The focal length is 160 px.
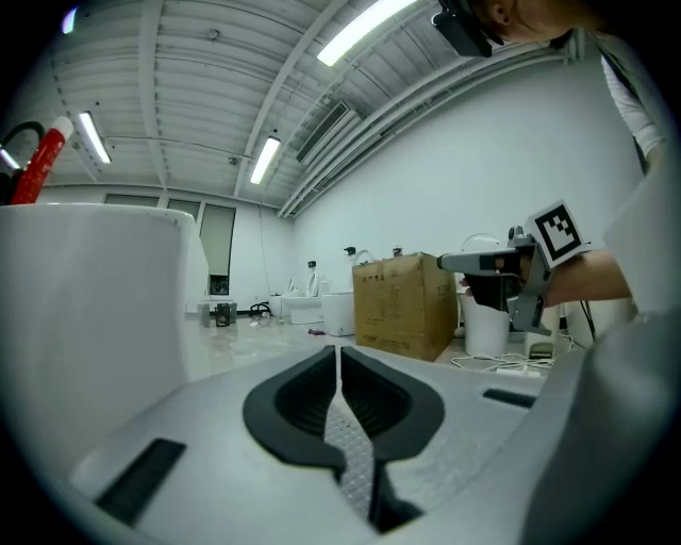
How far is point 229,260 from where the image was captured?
11.091 feet

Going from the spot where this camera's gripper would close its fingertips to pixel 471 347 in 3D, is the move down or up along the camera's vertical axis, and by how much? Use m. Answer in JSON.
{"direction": "down", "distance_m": 0.424}

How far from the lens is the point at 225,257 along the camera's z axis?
333.6 cm

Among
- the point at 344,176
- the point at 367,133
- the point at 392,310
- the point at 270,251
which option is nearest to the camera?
the point at 392,310

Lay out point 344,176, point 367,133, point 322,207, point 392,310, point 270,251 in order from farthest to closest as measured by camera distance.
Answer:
1. point 270,251
2. point 322,207
3. point 344,176
4. point 367,133
5. point 392,310

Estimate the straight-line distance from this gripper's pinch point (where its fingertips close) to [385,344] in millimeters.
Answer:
1006

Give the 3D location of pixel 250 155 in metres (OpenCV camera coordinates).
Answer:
(-1.636, -2.097, 2.333)

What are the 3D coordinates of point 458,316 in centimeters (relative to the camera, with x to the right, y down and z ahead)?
(110.4, 43.3, 127.7)

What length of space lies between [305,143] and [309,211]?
1774 millimetres

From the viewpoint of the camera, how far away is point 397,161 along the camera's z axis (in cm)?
207.7

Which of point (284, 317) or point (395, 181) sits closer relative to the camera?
point (395, 181)

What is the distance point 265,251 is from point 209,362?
3720mm

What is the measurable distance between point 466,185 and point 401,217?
885 mm

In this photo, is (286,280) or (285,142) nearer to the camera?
(285,142)

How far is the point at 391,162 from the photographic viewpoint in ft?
7.103

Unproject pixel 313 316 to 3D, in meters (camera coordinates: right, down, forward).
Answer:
(-0.430, 0.738, 2.484)

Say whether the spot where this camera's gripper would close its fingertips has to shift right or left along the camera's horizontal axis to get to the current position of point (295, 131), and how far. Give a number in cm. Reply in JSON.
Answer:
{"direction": "left", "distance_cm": 69.4}

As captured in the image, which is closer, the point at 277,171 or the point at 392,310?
the point at 392,310

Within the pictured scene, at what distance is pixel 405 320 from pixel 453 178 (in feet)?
5.797

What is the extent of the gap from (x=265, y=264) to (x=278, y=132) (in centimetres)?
297.1

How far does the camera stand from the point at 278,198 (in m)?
3.967

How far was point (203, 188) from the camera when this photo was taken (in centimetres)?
283.9

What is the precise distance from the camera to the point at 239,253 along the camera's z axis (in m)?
3.549

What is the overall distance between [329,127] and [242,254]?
3.303 metres

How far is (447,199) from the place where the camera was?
1.557 m

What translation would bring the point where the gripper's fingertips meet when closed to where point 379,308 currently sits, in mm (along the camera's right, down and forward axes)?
(251, 196, 919)

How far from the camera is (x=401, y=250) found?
1371 mm
